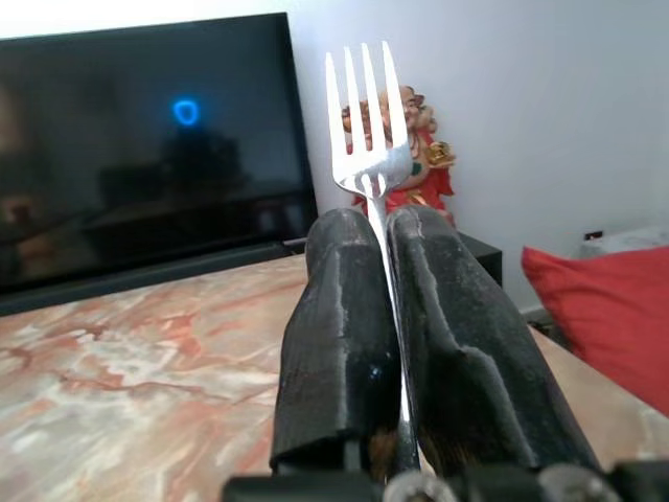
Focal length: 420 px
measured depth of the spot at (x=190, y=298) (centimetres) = 68
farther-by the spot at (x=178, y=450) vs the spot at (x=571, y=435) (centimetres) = 28
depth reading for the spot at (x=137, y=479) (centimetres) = 32
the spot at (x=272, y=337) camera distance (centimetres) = 51
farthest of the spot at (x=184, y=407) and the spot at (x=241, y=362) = spot at (x=241, y=362)
